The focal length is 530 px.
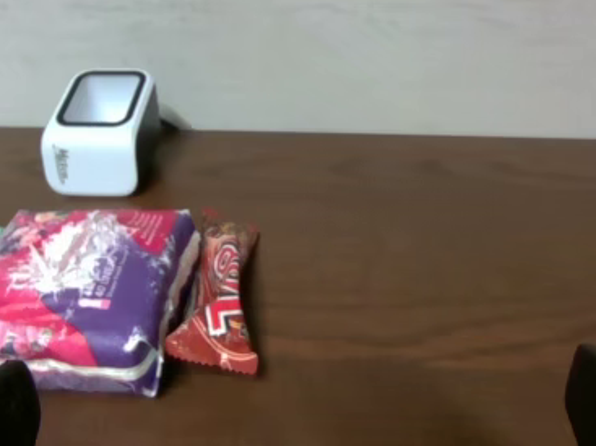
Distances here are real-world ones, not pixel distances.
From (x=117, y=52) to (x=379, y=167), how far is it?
1.016ft

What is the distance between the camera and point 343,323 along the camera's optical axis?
34.6 centimetres

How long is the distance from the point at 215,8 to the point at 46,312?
37.4 cm

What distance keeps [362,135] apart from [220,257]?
300 mm

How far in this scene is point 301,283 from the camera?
0.381 meters

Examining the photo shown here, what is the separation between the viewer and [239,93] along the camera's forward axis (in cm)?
58.0

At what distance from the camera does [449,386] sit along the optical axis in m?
0.303

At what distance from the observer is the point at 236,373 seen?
312 mm

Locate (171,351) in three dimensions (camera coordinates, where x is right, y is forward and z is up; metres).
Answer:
(-0.070, 0.292, -0.071)

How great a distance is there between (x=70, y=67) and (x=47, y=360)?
1.354 ft

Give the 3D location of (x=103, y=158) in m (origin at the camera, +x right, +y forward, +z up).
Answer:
(-0.171, 0.458, 0.057)

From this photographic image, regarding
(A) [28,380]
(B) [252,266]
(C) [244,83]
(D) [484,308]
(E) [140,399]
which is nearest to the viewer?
(A) [28,380]

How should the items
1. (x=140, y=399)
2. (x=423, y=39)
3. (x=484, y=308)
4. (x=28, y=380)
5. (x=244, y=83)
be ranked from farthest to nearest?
(x=244, y=83) > (x=423, y=39) > (x=484, y=308) > (x=140, y=399) > (x=28, y=380)

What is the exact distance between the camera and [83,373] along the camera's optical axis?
278 millimetres

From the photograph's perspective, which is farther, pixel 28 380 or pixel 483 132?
pixel 483 132

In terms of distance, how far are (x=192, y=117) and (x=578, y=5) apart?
16.32 inches

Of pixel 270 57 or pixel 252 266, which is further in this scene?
pixel 270 57

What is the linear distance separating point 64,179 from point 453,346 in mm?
358

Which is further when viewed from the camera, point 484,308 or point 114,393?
point 484,308

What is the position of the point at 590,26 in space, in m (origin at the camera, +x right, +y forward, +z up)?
(0.288, 0.515, 0.194)

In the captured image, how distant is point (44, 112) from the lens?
612mm

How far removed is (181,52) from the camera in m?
0.561

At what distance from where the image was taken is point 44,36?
564mm
